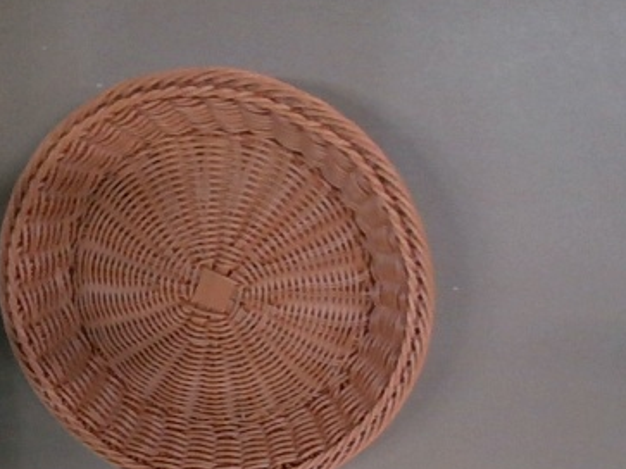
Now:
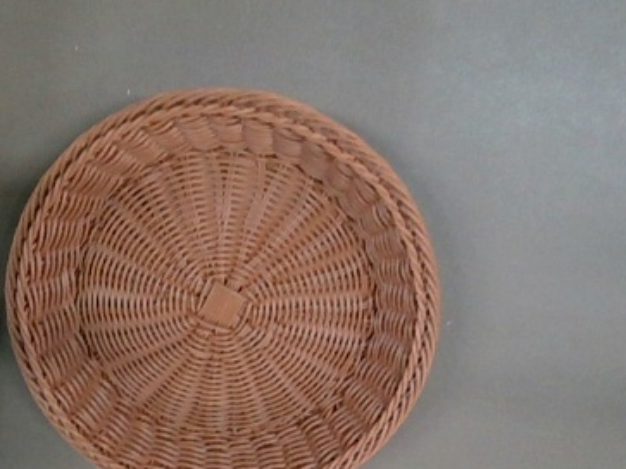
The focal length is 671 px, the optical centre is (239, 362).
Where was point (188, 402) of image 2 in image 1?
[194, 391]
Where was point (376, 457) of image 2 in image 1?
[394, 435]
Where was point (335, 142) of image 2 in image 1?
[300, 110]
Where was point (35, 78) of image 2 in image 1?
[9, 83]
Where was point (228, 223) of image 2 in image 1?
[211, 206]
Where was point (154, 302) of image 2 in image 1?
[147, 294]
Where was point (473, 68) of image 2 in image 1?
[450, 12]
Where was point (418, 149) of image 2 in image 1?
[400, 107]
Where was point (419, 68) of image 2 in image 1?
[392, 20]
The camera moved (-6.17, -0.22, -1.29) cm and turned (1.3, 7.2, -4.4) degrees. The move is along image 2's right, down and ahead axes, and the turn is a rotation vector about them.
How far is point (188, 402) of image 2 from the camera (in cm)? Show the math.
Match in image 1: (194, 391)
Lens distortion: small
With the camera's turn undone = (194, 391) rotated by (-1.3, -7.2, 4.4) degrees = (105, 400)
Shift in x = 105 − 188 = -83 px
Pixels from centre = 105 − 239 = -134 px
Depth = (focal length × move right − pixels from centre × move ahead) ÷ shift = (671 × (-6.17) − (-134) × (-1.29)) ÷ (-83) = (-4140.07 − 172.86) ÷ (-83) = -4312.93 ÷ (-83) = 52.0 cm
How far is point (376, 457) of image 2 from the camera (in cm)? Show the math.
Match in image 1: (394, 435)
Lens distortion: small
With the camera's turn undone = (394, 435) rotated by (-1.3, -7.2, 4.4) degrees = (301, 457)
Shift in x = 301 − 376 = -75 px
Pixels from centre = 301 − 239 = 62 px
Depth = (focal length × move right − pixels from centre × move ahead) ÷ shift = (671 × (-6.17) − 62 × (-1.29)) ÷ (-75) = (-4140.07 − (-79.98)) ÷ (-75) = -4060.09 ÷ (-75) = 54.1 cm
